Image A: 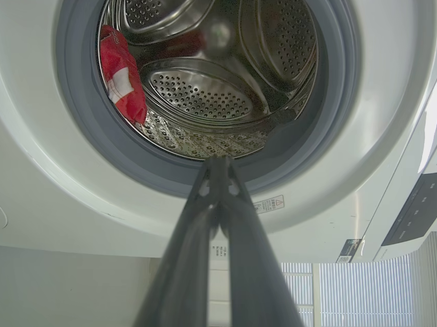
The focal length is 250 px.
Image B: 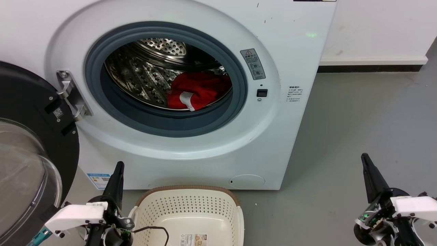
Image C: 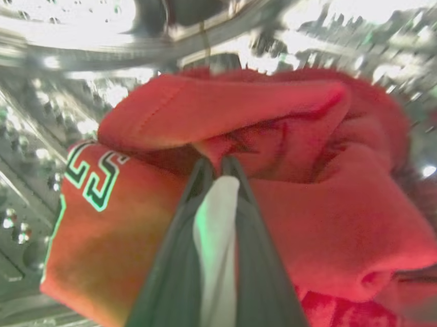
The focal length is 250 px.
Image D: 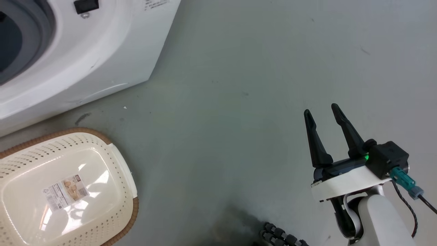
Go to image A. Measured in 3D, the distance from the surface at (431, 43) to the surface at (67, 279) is 1.009m.
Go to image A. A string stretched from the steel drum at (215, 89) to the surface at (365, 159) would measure 0.458m.
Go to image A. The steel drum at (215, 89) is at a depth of 0.691m.
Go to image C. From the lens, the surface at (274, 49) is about 0.293m away.
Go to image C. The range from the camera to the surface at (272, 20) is 0.286m.
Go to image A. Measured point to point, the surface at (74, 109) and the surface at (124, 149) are 0.083m apart.
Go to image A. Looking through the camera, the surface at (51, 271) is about 0.740m away.
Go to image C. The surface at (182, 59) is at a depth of 0.308m.
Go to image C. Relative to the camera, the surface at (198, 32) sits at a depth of 0.307m.
